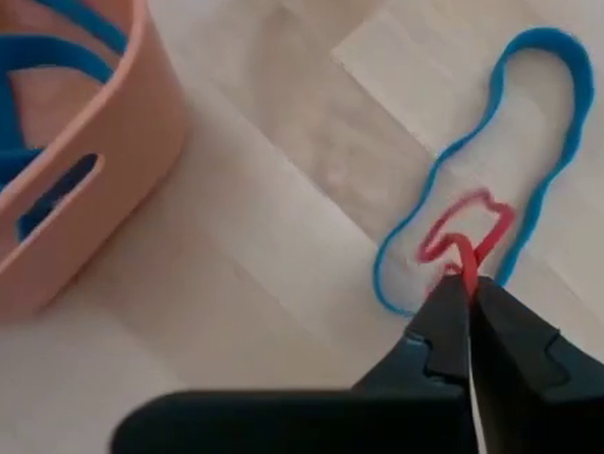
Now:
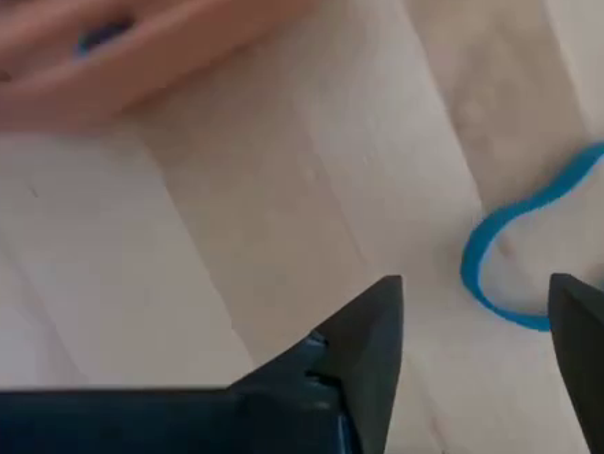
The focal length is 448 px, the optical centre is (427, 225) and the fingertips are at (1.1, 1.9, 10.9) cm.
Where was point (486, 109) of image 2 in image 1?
[344, 171]
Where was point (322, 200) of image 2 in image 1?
[247, 289]
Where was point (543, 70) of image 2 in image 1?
[376, 126]
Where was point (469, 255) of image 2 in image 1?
[376, 281]
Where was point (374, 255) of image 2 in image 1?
[301, 313]
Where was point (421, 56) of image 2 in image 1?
[280, 154]
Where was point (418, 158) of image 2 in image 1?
[308, 227]
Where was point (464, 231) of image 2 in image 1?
[368, 266]
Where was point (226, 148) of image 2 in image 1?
[161, 282]
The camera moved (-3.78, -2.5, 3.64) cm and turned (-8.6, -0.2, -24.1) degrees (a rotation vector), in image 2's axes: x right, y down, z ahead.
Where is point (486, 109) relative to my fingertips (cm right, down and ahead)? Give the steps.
In image 1: (344, 171)
Lens distortion: small
Without the rotation = (344, 171) rotated by (8.6, 0.2, 24.1) degrees = (387, 73)
Disparity in x = 387 - 486 = -99 px
Pixels from centre = 387 - 427 = -40 px
Depth = (focal length * move right - pixels from centre * move ahead) / disparity = (448 * (-3.78) - (-40) * 3.64) / (-99) = (-1693.44 - (-145.6)) / (-99) = -1547.84 / (-99) = 15.6 cm
Right of the camera = (x - centre x) * depth / focal length = (486 - 427) * 15.6 / 448 = 2.1 cm
Down from the camera = (y - centre y) * depth / focal length = (109 - 225) * 15.6 / 448 = -4.0 cm
Offset = (right, down, depth) - fingertips = (2.1, -4.0, 15.6) - (1.1, 1.9, 10.9) = (1.0, -5.9, 4.7) cm
If I closed now, would that point be between the fingertips? no
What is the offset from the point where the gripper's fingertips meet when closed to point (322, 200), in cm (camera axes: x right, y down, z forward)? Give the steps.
In image 1: (247, 289)
Lens distortion: small
Without the rotation = (247, 289) rotated by (8.6, 0.2, 24.1) degrees = (252, 145)
Disparity in x = 252 - 322 = -70 px
Pixels from centre = 252 - 427 = -175 px
Depth = (focal length * move right - pixels from centre * move ahead) / disparity = (448 * (-3.78) - (-175) * 3.64) / (-70) = (-1693.44 - (-637)) / (-70) = -1056.44 / (-70) = 15.1 cm
Right of the camera = (x - centre x) * depth / focal length = (322 - 427) * 15.1 / 448 = -3.5 cm
Down from the camera = (y - centre y) * depth / focal length = (200 - 225) * 15.1 / 448 = -0.8 cm
Offset = (right, down, depth) - fingertips = (-3.5, -0.8, 15.1) - (1.1, 1.9, 10.9) = (-4.6, -2.7, 4.2) cm
If I closed now, would that point be between the fingertips? no
